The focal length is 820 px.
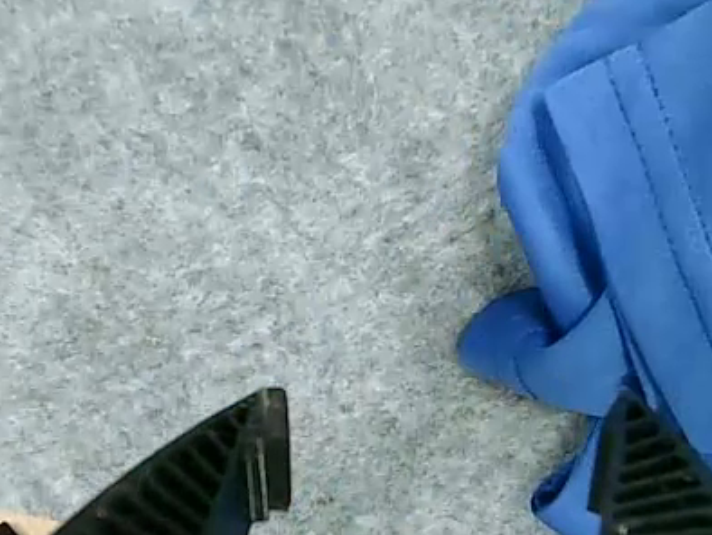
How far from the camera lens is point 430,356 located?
0.199 m

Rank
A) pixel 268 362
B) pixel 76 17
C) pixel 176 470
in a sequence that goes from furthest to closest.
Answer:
pixel 268 362 → pixel 76 17 → pixel 176 470

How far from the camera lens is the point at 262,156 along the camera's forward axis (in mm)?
176

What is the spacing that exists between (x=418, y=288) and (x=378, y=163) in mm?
32

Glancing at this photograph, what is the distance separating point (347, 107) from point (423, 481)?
0.336 feet

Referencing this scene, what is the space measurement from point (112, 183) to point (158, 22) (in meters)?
0.036

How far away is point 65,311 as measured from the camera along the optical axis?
0.191 meters

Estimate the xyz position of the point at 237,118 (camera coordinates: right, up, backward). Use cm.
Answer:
(-2.5, 3.1, -17.2)

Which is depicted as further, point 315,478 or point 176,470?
point 315,478

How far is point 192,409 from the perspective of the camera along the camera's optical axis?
0.203m

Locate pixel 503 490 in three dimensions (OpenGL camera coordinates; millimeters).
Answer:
(39, -59, -220)

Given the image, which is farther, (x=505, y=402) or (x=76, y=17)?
(x=505, y=402)

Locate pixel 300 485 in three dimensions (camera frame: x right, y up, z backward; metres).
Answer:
(-0.015, -0.057, -0.215)

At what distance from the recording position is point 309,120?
0.173m

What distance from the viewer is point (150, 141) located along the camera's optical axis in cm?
17.3

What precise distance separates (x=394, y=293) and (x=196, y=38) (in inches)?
2.83

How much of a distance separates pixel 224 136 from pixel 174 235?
0.087ft

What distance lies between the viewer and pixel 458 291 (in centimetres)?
19.3

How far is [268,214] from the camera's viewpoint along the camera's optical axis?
0.182 metres

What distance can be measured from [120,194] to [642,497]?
0.124 meters

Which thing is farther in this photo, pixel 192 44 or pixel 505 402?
pixel 505 402

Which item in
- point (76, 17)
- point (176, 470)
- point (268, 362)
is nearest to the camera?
point (176, 470)

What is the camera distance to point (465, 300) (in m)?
0.194
